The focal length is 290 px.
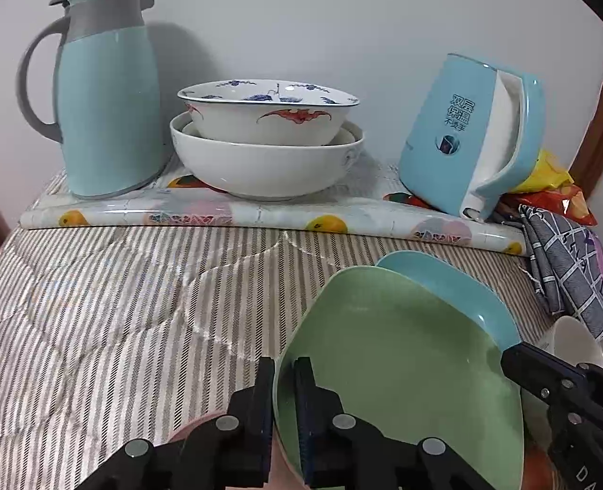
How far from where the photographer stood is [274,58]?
0.322 metres

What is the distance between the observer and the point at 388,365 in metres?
0.140

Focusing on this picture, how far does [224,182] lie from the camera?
237 millimetres

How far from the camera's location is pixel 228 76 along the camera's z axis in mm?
329

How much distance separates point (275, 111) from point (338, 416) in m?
0.204

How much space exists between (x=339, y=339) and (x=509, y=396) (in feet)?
0.368

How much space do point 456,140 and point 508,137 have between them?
0.208ft

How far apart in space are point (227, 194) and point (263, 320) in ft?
0.433

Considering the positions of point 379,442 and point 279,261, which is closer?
point 379,442

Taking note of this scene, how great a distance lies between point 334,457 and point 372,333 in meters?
0.094

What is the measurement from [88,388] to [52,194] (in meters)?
0.274

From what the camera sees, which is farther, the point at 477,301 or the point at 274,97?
the point at 274,97

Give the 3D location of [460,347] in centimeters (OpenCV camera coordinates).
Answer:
(10.0, 5.9, 15.2)

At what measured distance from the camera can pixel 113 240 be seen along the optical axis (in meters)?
0.228

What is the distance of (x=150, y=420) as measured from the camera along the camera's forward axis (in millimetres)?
129

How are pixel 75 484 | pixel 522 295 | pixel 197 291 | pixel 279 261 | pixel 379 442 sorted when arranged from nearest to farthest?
pixel 379 442
pixel 75 484
pixel 197 291
pixel 279 261
pixel 522 295

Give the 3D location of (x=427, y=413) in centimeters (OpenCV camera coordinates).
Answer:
(6.9, 8.6, 12.5)

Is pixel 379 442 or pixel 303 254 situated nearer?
pixel 379 442

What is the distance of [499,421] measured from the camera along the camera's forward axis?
11.5 centimetres

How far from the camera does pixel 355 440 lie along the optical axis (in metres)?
0.062

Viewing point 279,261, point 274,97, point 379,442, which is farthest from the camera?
point 274,97

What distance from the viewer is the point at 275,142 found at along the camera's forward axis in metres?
0.225

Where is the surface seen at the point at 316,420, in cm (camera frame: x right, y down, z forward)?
(0.5, 5.0, 7.3)
